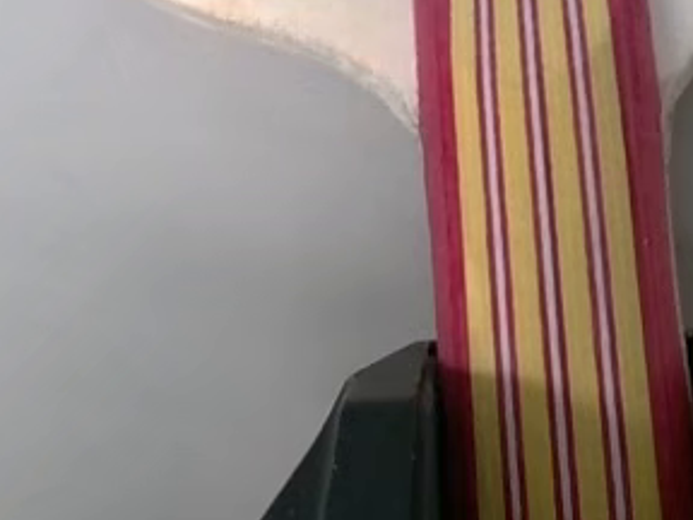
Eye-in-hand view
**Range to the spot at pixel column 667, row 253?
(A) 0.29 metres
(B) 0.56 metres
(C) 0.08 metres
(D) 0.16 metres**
C

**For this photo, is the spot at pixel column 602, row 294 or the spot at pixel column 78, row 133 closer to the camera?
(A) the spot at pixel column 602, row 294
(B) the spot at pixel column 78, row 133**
A

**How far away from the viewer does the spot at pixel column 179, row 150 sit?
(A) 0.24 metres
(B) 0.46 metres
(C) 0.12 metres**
C

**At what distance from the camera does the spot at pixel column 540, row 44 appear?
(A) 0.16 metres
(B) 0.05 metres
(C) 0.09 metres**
C

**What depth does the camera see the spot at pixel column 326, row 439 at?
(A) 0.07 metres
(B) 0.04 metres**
A

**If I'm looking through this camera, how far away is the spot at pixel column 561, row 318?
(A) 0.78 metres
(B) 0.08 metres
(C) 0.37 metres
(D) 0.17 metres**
B

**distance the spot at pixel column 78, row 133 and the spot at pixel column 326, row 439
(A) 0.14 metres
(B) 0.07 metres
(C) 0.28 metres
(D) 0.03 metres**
B

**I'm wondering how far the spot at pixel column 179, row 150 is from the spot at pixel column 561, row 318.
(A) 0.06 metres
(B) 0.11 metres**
A

